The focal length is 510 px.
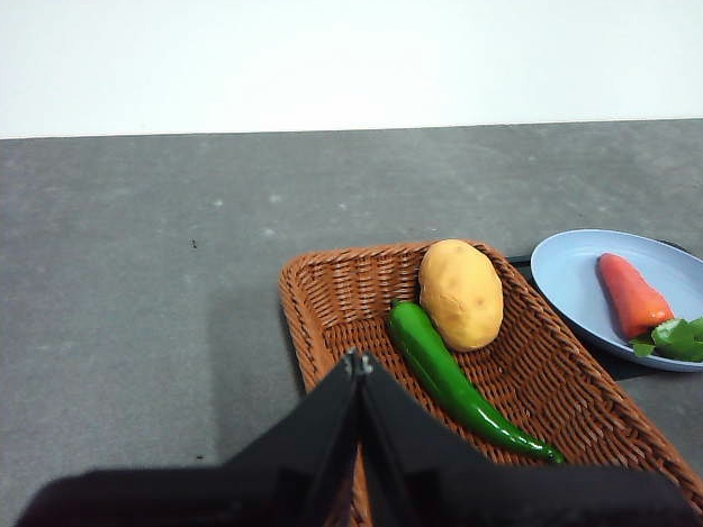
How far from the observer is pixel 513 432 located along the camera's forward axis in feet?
1.084

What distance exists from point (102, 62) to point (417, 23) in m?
0.424

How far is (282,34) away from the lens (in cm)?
69.1

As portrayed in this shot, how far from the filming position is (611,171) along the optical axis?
744 mm

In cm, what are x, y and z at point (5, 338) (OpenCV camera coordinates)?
(-27.1, 5.9, 40.5)

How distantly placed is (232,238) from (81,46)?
13.10 inches

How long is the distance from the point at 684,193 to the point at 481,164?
0.906 feet

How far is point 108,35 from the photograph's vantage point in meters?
0.637

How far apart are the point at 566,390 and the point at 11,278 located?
46.9cm

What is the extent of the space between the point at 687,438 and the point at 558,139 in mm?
564

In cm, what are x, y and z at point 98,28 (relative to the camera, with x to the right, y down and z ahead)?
(-30.8, -28.7, 63.0)

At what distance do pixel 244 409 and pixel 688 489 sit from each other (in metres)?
0.277

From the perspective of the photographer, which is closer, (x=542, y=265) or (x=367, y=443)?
(x=367, y=443)

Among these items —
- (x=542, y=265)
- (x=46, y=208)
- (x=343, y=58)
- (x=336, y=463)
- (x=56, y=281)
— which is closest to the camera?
(x=336, y=463)

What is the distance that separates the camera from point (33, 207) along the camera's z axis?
21.84 inches

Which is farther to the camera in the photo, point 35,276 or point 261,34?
point 261,34

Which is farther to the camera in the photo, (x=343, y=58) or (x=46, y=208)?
(x=343, y=58)

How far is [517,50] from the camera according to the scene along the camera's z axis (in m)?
0.793

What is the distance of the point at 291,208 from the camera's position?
596 millimetres

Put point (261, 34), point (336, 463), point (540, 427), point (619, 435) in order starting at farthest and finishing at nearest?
point (261, 34) → point (540, 427) → point (619, 435) → point (336, 463)

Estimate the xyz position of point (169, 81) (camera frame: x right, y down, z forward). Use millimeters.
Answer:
(-242, -243, 688)

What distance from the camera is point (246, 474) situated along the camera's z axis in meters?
0.056

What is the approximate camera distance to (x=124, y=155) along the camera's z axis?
2.191 feet
